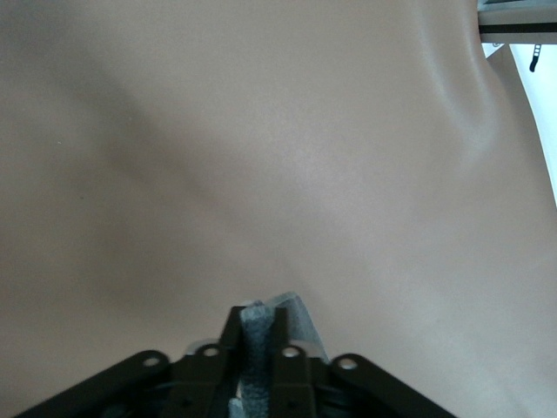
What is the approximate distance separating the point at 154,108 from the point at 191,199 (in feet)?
0.36

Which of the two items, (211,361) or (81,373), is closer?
(211,361)

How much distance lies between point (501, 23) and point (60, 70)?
44.9 cm

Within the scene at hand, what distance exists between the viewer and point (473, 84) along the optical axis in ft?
1.37

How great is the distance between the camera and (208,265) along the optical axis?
439 mm

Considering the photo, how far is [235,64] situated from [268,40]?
4.2 cm

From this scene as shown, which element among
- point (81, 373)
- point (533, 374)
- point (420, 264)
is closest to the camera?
point (81, 373)

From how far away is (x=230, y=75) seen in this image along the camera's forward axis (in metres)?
0.35

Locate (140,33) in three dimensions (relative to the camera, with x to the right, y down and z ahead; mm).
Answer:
(-131, -167, 312)

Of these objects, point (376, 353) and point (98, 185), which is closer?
point (98, 185)

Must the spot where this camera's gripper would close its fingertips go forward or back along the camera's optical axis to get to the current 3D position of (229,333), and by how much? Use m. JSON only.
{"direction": "back", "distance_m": 0.028}

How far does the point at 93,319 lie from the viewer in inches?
16.88

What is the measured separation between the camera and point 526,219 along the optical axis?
1.829 feet

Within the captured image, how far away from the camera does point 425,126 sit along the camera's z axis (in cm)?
43.2

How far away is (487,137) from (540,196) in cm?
17.5

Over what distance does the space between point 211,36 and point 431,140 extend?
30.0 cm

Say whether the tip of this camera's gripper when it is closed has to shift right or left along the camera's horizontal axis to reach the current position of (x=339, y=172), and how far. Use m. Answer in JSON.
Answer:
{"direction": "right", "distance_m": 0.085}

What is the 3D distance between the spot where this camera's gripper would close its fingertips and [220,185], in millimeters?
260

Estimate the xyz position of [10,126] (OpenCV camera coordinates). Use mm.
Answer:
(-256, -81, 316)

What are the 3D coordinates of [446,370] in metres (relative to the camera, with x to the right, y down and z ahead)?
(0.341, 0.325, 0.689)

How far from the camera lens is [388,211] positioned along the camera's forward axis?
1.558 feet

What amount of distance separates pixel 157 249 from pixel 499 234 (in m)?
0.53

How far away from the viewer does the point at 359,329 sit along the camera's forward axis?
22.13 inches

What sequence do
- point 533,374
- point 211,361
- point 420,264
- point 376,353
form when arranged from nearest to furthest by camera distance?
point 211,361 → point 420,264 → point 376,353 → point 533,374

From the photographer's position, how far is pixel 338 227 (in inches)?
18.28

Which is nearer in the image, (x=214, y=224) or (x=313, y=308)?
(x=214, y=224)

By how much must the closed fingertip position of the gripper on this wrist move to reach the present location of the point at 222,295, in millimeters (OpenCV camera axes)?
(-70, 51, 297)
